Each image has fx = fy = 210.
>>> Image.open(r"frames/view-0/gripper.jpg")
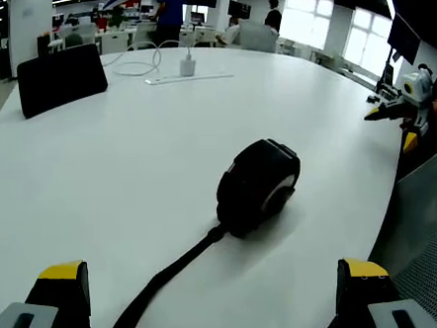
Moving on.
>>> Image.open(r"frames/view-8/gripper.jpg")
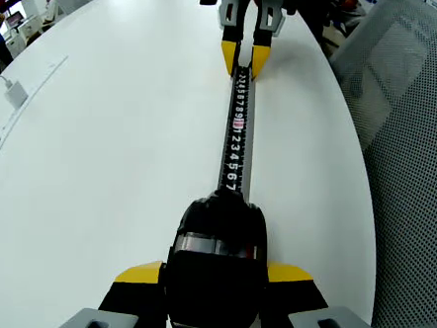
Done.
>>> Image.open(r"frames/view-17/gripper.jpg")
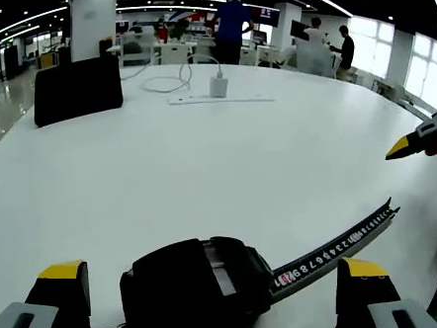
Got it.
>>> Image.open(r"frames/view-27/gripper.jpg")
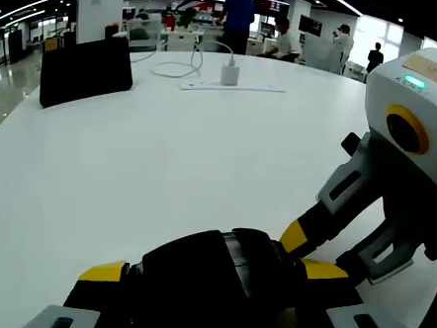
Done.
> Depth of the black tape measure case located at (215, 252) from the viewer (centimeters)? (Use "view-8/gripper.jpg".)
8.0
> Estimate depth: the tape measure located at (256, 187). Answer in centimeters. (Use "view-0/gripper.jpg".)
16.9
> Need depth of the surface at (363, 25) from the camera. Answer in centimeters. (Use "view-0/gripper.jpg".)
354.2
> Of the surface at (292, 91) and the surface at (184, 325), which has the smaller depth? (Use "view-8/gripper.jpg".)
surface at (184, 325)
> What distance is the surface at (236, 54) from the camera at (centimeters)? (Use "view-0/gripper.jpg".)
108.1
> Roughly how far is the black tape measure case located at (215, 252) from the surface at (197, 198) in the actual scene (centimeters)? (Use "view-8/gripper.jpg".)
10.6
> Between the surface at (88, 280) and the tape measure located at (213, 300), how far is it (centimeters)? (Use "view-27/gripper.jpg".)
6.1
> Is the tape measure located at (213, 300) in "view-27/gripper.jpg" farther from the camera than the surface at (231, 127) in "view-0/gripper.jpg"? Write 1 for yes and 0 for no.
0
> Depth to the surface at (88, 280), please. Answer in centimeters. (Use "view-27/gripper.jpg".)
7.4
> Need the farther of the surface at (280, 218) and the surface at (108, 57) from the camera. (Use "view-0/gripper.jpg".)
surface at (108, 57)
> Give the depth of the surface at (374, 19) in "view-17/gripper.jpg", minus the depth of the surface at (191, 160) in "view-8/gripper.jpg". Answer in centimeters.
330.6
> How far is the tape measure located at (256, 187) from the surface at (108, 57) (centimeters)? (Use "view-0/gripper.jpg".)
94.0
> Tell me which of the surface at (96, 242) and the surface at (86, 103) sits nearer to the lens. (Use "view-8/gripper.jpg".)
surface at (96, 242)
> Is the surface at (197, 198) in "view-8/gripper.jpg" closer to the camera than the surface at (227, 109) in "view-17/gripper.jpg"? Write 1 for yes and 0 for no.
1
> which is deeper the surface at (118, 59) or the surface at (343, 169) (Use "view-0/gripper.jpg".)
surface at (118, 59)
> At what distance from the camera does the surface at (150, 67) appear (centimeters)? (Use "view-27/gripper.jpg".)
61.1
